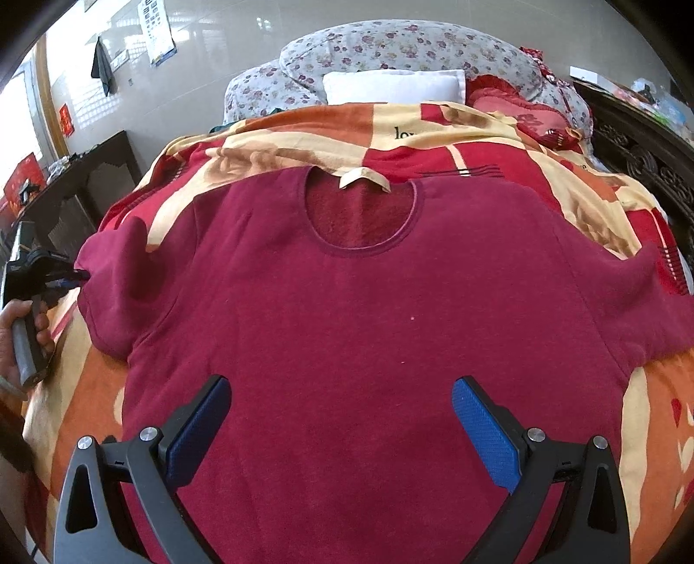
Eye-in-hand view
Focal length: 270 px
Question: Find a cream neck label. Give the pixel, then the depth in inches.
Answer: (363,173), 8.4 inches

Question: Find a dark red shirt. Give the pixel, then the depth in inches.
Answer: (360,312), 6.4 inches

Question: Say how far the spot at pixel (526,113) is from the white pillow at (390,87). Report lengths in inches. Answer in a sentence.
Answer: Measured in 3D, the distance from the spot at pixel (526,113) to the white pillow at (390,87) is 15.8 inches.

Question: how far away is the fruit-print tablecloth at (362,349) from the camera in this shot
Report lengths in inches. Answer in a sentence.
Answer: I don't see any fruit-print tablecloth in this image.

